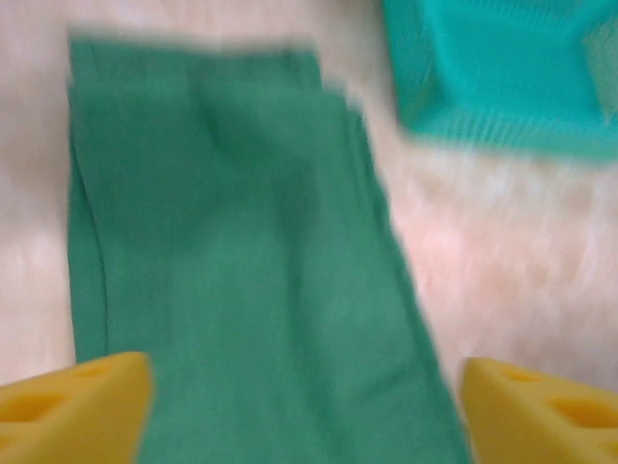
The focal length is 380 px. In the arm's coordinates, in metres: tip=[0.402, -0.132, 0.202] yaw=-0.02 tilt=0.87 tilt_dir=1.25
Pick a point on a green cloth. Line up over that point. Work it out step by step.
Green cloth: at (235, 255)
Spot straight below the gripper: (216, 377)
Error right in the picture ≈ 0.006 m
Error up in the picture ≈ 0.083 m
Picture right, in the arm's axes = (cos(yaw), sin(yaw)) = (cos(-0.02), sin(-0.02)) = (1.000, -0.020)
Picture up, in the arm's axes = (-sin(yaw), cos(yaw)) = (0.020, 1.000)
Move = error right × picture right + error up × picture up = 0.006 × (1.000, -0.020) + 0.083 × (0.020, 1.000) = (0.008, 0.083) m
Target = tip + move = (0.402, -0.132) + (0.008, 0.083) = (0.410, -0.049) m
Distance to move = √(0.008² + 0.083²) = 0.083 m
Already lined up (within 0.02 m)? 0.083 ≥ 0.02, so no
